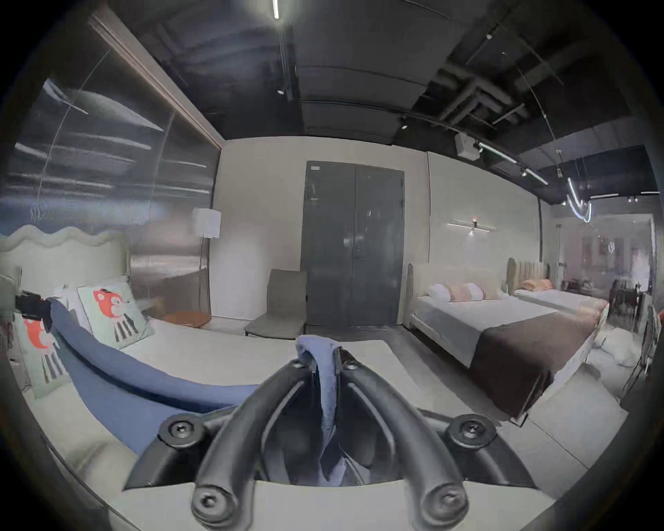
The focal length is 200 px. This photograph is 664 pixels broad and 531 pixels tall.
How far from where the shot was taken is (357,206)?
262.9cm

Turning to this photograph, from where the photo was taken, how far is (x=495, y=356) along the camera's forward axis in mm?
990

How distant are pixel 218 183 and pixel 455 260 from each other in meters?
3.834

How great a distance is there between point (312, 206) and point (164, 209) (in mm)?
1842

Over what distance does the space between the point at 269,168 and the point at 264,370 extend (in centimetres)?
261.1

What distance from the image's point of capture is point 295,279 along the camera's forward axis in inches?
70.52

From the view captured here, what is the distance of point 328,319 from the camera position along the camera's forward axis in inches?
106.53

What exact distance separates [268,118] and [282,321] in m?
2.976

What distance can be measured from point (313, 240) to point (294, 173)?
0.987m

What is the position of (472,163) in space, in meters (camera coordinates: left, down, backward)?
(-2.621, -1.932, -2.730)

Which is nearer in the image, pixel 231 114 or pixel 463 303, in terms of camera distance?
pixel 463 303

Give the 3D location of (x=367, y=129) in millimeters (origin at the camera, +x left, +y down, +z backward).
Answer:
(-497, -1908, -2271)

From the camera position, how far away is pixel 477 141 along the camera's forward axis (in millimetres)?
1829

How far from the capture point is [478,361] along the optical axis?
3.818 ft

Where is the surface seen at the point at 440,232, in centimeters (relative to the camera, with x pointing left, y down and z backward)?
(-167.7, -52.2, -271.1)

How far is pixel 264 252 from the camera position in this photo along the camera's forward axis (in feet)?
8.365

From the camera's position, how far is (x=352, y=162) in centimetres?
257.4

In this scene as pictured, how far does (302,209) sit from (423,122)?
8.748ft

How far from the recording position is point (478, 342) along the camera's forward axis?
1.217m

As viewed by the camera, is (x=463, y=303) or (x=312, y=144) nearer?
(x=463, y=303)

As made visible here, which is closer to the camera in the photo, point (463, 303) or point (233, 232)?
point (463, 303)
